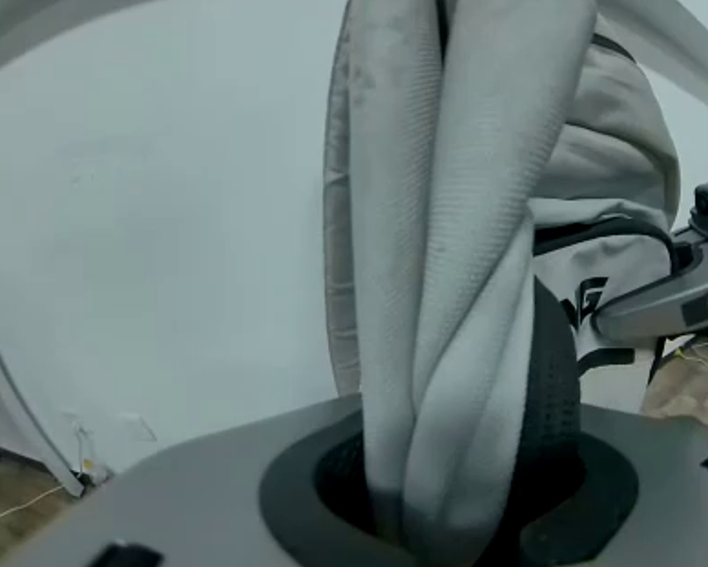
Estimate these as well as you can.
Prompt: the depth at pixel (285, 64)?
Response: 0.391 metres

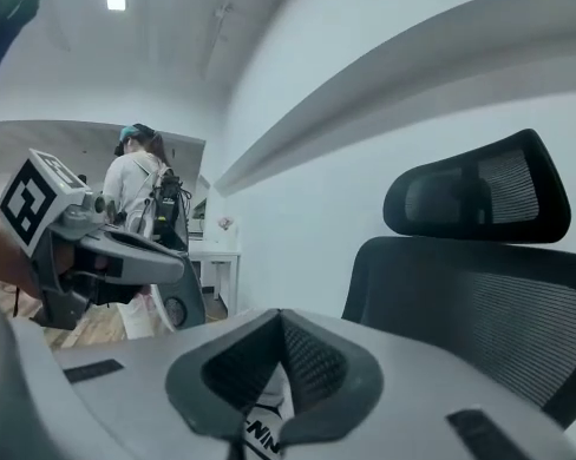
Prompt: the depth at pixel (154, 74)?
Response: 1.447 metres

